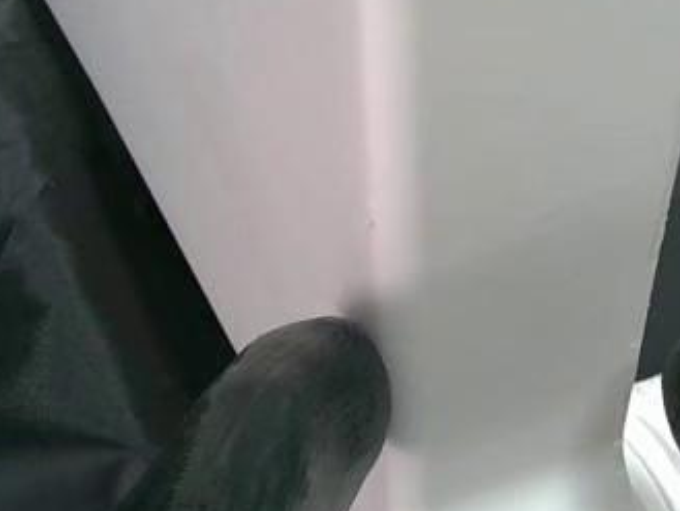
Which of the spot at pixel [114, 458] or the spot at pixel [548, 36] is the shorter distance from the camera?
spot at pixel [548, 36]
Give the 3D distance separating the spot at pixel [354, 25] and the spot at pixel [466, 352]. I need it in centimeters. Just the number.
4.0
How far away does the spot at pixel [294, 371] sit from the point where this was shot, in centimeters? Just the number.
8.1
Between the spot at pixel [114, 458] and the spot at pixel [294, 371], how far is it, in centimeters? Just the number.
12.1
